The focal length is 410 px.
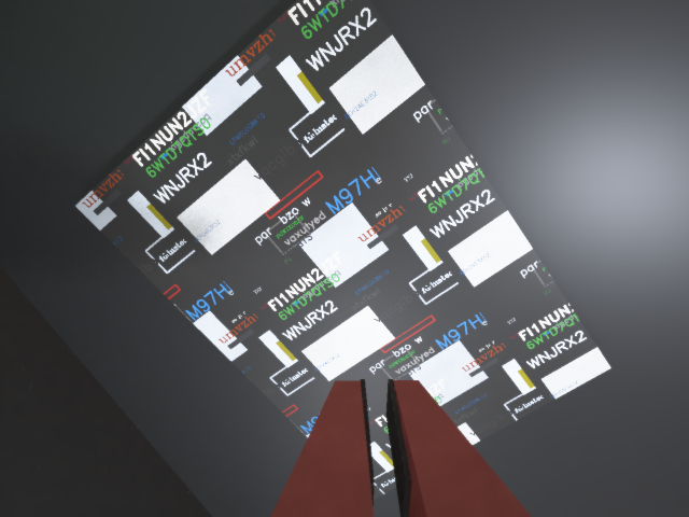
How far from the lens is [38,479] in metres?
0.52

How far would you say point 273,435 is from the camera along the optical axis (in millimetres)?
264

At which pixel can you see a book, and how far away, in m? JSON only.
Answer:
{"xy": [343, 235], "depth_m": 0.207}

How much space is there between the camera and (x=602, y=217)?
0.698 ft

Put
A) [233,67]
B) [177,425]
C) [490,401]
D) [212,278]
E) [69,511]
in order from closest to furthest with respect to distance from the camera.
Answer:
[233,67], [212,278], [490,401], [177,425], [69,511]

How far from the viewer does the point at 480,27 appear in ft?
0.60

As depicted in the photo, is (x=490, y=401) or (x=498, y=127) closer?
(x=498, y=127)

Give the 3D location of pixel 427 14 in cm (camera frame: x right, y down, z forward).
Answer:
(3.7, -10.8, 18.3)

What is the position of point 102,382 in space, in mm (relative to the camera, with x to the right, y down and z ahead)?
(-147, 76, 252)

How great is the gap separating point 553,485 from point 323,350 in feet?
0.61

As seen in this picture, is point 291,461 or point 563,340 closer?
point 563,340

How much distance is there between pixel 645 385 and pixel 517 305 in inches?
4.18

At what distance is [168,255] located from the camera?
212 millimetres

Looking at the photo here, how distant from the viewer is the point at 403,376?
234 mm

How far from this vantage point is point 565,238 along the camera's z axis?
217 millimetres

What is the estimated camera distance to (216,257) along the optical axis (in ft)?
0.69

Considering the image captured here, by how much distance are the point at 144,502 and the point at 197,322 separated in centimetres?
59.1

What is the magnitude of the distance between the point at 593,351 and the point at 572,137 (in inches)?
4.59
